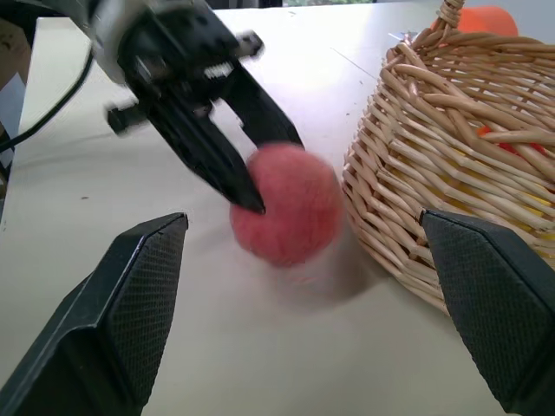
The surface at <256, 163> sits 16 cm from the camera.
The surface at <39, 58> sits 39 cm from the camera.
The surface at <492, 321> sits 7 cm from the camera.
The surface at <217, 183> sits 16 cm from the camera.
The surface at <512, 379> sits 6 cm from the camera.
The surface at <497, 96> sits 27 cm from the camera.
